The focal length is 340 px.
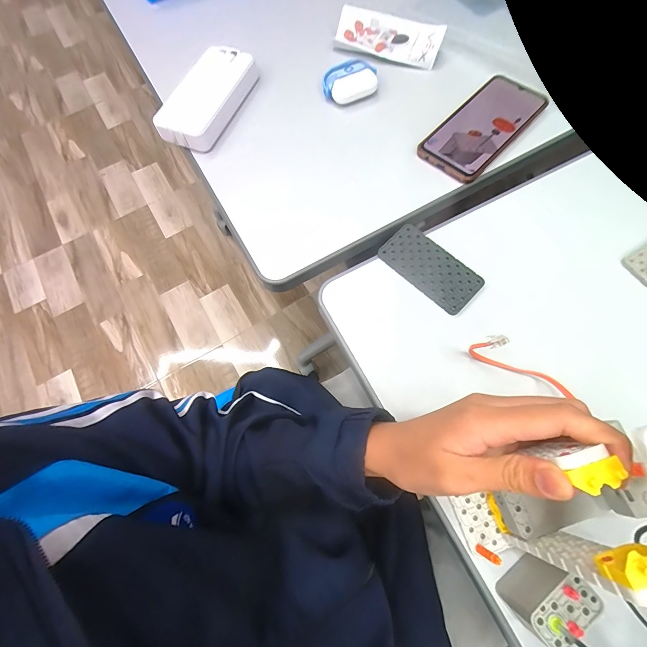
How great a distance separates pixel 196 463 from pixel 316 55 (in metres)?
0.859

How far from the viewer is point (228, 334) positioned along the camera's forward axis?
3.221 ft

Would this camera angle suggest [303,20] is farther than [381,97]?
Yes

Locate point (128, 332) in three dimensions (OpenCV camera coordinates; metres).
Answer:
(-0.590, 0.026, 1.013)

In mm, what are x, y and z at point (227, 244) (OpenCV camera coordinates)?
(-302, -249, 1058)

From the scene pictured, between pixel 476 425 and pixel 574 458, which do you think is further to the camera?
pixel 476 425

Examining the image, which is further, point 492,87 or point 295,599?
point 492,87

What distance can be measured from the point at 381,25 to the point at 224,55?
20.4 cm

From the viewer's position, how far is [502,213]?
15.39 inches

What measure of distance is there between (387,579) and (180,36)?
91.7cm

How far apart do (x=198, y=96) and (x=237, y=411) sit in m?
0.377

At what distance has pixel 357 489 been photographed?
0.799 ft

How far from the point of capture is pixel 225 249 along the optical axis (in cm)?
104.6

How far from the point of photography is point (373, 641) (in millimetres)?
250

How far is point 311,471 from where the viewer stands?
0.824ft

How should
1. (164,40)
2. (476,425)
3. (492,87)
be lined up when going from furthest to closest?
(164,40)
(492,87)
(476,425)

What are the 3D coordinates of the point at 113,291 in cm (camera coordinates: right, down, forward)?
(-67.3, -10.4, 107.4)

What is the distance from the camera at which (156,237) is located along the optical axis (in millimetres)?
1109

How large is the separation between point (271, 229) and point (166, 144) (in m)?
0.833

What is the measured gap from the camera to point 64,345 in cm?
100.7

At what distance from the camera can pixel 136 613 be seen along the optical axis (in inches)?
6.39

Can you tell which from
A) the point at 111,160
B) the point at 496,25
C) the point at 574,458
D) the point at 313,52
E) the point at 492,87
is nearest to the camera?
the point at 574,458

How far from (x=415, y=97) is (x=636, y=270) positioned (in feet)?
1.043
